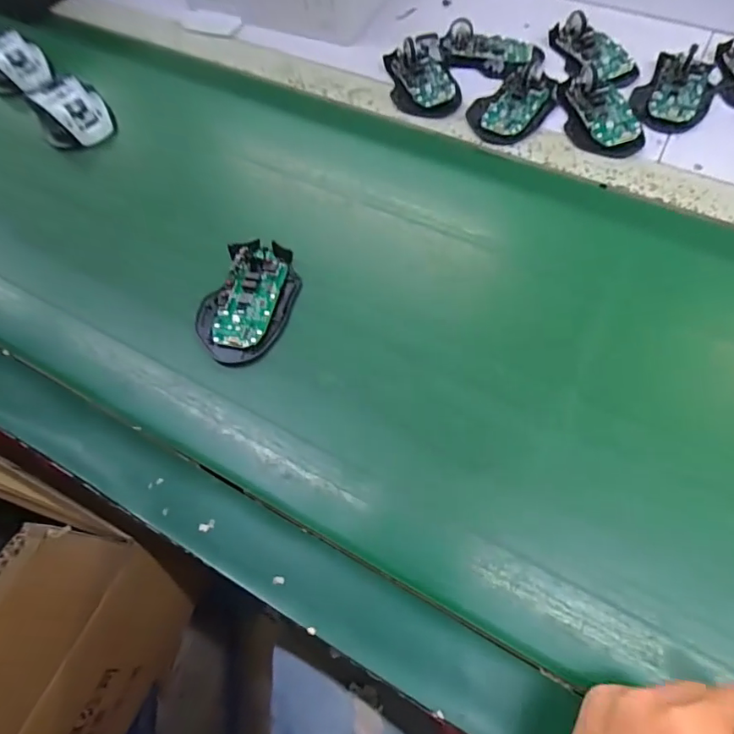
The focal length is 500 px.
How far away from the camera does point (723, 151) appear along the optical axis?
0.49m

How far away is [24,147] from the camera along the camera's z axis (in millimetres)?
589

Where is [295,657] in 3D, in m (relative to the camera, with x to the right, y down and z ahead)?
(-0.063, 0.258, 0.446)

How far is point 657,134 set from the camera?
50.7cm

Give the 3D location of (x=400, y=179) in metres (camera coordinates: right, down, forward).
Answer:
(0.033, -0.184, 0.493)

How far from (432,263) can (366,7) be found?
0.42m

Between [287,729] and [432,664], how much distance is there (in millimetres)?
200

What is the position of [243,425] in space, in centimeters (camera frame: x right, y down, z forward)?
(-9.4, 4.5, 38.4)

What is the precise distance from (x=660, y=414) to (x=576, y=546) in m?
0.12

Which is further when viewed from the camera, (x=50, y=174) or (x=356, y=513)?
(x=50, y=174)

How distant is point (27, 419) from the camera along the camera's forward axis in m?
0.38

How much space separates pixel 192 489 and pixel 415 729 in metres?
0.28

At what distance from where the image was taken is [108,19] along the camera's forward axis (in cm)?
66.1

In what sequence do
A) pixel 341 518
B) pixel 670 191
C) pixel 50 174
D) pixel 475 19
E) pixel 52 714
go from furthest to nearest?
pixel 475 19
pixel 50 174
pixel 670 191
pixel 52 714
pixel 341 518

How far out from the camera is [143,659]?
520 mm

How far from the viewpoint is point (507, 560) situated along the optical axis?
33.2 cm

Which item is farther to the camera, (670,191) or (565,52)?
(565,52)

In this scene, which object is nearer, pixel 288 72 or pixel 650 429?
pixel 650 429

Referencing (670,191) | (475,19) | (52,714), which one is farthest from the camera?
(475,19)

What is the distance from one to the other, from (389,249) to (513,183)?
0.14 meters

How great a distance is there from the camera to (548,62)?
563 millimetres

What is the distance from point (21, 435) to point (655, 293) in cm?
51.0

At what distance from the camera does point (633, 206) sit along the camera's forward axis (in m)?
0.46
